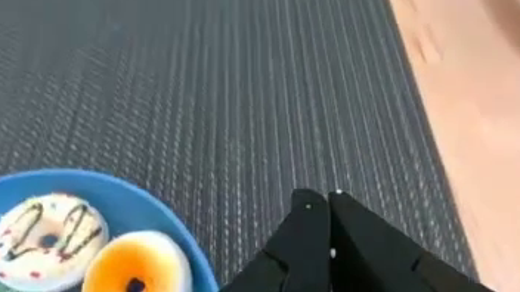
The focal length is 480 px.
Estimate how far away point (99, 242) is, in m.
0.21
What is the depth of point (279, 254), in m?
0.07
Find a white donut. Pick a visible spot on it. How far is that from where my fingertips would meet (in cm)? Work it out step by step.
Where the fingertips would meet: at (328, 209), depth ≈ 10.9 cm
White donut: at (48, 241), depth ≈ 20.8 cm
Forward = object depth - fingertip depth = 20.8 - 10.9 = 9.9 cm
Right of the fingertips ≈ -11.2 cm
Down from the fingertips ≈ 3.1 cm
Distance = sqrt(forward^2 + right^2 + down^2) = sqrt(9.9^2 + (-11.2)^2 + 3.1^2) = 15.3 cm
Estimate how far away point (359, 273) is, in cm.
7.6
